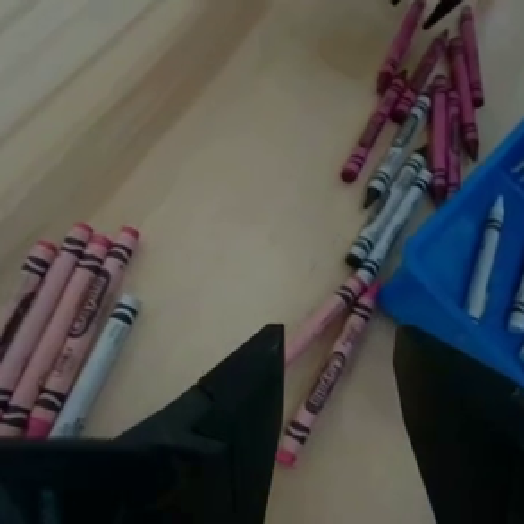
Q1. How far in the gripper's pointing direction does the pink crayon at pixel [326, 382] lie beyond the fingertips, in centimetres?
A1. 7.3

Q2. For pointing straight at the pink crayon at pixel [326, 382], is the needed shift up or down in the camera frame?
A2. down

